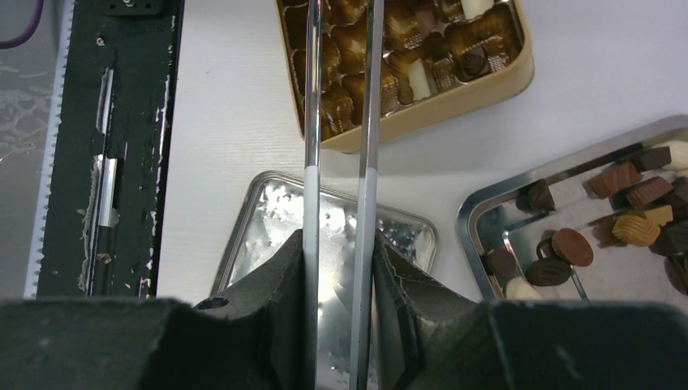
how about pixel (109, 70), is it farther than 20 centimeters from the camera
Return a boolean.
True

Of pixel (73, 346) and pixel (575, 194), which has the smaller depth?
pixel (73, 346)

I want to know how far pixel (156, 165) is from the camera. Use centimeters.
35.5

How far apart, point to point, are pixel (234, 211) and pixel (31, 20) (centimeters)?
31.3

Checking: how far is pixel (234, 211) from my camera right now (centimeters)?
34.4

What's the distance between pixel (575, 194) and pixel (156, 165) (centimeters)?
41.1

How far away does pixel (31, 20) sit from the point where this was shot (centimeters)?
38.0

